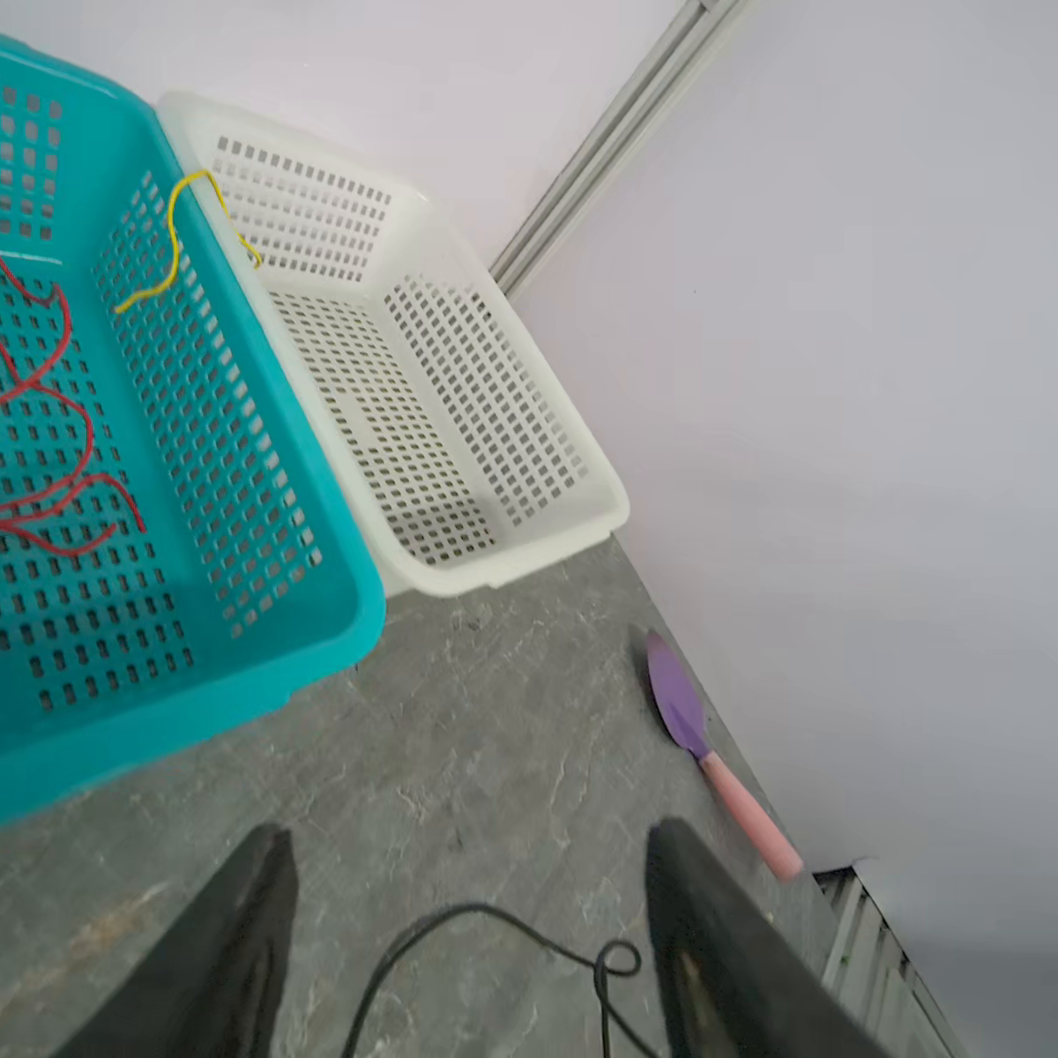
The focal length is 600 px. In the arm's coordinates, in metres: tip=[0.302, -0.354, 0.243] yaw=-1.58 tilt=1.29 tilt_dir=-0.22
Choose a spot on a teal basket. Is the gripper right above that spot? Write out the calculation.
Teal basket: at (244, 512)
Going straight down, the gripper lands at: (110, 1021)
Error right in the image ~ -0.020 m (as if seen from straight overhead; perspective puts the point's pixel right of the landing spot)
Error up in the image ~ 0.188 m
Image right, in the arm's axes = (cos(yaw), sin(yaw)) = (cos(-1.58), sin(-1.58)) = (-0.009, -1.000)
Image up, in the arm's axes = (-sin(yaw), cos(yaw)) = (1.000, -0.009)
Move = error right * image right + error up * image up = -0.020 * (-0.009, -1.000) + 0.188 * (1.000, -0.009) = (0.188, 0.018) m
New position = tip + move = (0.302, -0.354) + (0.188, 0.018) = (0.490, -0.336) m
Distance to move = sqrt(0.188**2 + 0.018**2) = 0.189 m
Lined up (within 0.02 m)? 0.189 >= 0.02, so no
